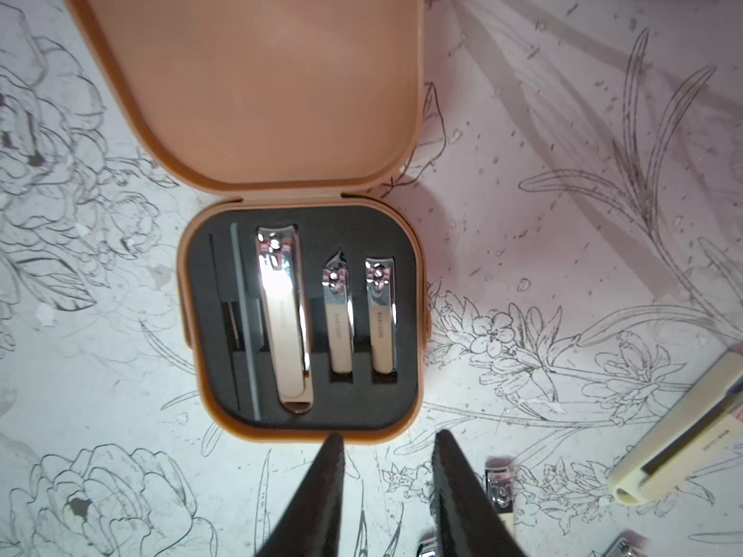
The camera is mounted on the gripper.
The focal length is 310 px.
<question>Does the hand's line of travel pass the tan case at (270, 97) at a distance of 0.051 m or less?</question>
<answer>No.</answer>
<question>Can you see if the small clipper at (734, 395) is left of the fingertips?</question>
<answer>No.</answer>
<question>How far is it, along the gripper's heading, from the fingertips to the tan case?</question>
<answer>0.067 m forward.</answer>
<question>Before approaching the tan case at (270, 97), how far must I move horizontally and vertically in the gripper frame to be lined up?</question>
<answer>0.045 m left; 0.090 m up.</answer>
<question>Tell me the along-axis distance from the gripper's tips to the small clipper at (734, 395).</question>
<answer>0.039 m.</answer>
